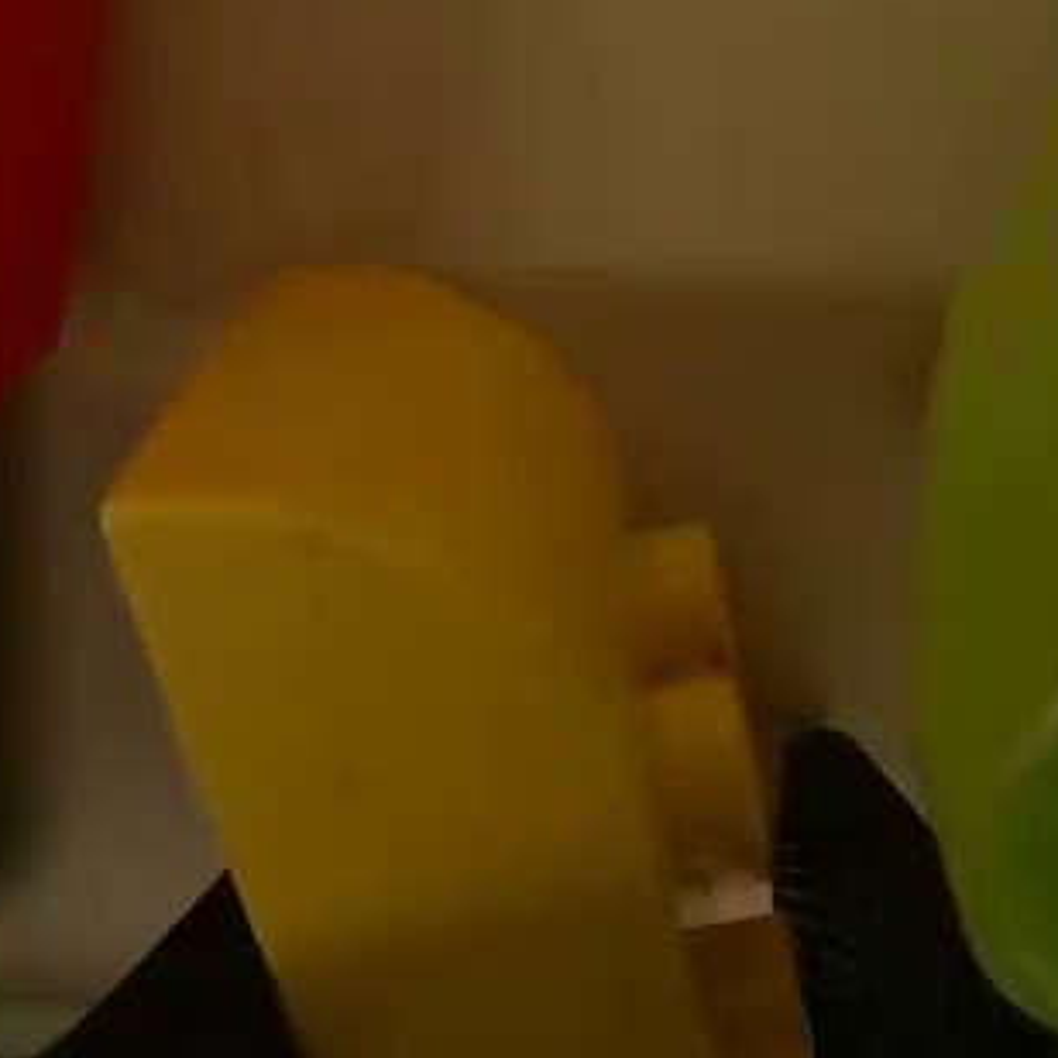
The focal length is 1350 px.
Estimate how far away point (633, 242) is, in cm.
8.3
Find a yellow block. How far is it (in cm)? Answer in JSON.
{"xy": [372, 551], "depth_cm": 6.0}
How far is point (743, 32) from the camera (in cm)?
7.9
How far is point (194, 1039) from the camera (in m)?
0.061
